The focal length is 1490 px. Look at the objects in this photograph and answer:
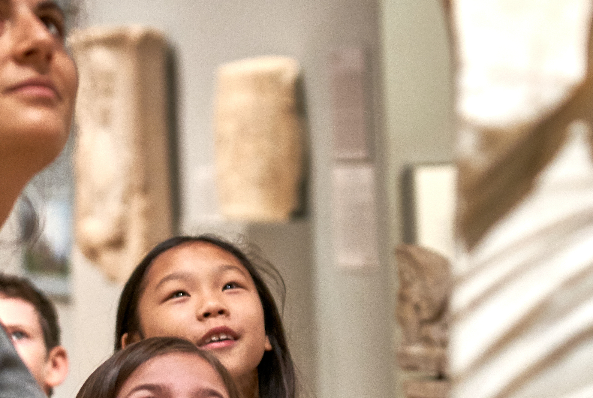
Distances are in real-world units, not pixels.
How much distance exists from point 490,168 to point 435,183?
4.46 m

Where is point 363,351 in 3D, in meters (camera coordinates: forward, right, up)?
(6.35, 0.28, -0.65)

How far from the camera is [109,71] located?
724 cm

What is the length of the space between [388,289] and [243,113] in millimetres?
1032

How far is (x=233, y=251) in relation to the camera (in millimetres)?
2974

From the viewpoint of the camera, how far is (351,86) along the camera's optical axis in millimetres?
6394

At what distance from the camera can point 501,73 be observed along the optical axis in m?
1.65

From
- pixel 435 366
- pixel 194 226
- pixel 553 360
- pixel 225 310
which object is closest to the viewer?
pixel 553 360

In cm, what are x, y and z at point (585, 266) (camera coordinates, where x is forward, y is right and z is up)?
(160, 31, -7)

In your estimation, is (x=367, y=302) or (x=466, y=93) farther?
(x=367, y=302)

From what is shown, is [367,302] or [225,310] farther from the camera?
[367,302]

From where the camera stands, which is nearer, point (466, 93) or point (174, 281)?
point (466, 93)

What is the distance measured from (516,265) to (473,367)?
12 cm

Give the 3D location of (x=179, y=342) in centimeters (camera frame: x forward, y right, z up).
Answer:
(237, -19, -23)

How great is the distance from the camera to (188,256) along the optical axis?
9.54ft

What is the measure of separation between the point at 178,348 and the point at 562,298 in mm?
875

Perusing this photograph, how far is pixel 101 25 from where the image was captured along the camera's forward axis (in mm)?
7672

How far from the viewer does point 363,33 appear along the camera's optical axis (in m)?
6.38

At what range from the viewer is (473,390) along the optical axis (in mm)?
1638

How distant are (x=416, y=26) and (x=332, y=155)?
0.75 metres

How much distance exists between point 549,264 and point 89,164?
5930 millimetres

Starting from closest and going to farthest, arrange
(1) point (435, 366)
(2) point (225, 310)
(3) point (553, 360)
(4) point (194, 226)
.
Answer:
(3) point (553, 360), (2) point (225, 310), (1) point (435, 366), (4) point (194, 226)

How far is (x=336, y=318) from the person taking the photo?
647 centimetres
